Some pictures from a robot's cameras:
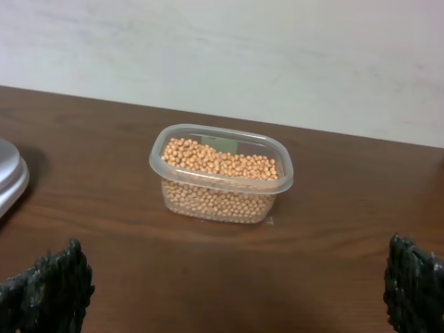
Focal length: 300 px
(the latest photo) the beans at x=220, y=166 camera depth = 0.352m.
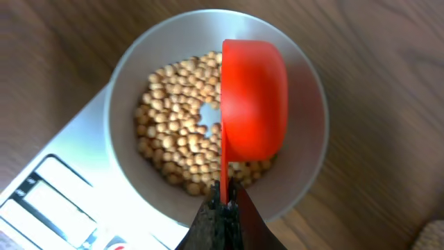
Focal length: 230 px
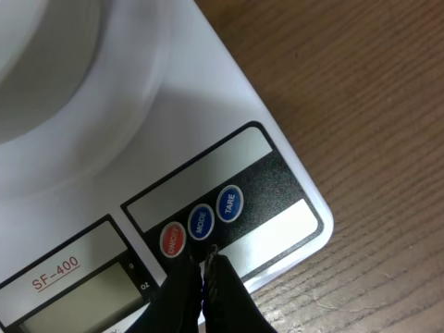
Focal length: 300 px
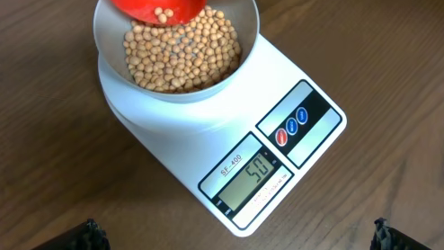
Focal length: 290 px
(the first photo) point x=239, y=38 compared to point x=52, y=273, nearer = Point x=52, y=273.
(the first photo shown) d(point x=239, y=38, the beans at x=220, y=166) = 0.309m.
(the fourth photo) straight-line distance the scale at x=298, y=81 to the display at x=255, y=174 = 0.097m.
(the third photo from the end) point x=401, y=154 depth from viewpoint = 0.234m.
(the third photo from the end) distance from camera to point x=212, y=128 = 0.155m.
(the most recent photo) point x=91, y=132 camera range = 0.279m.
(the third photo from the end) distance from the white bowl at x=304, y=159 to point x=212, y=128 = 0.062m.
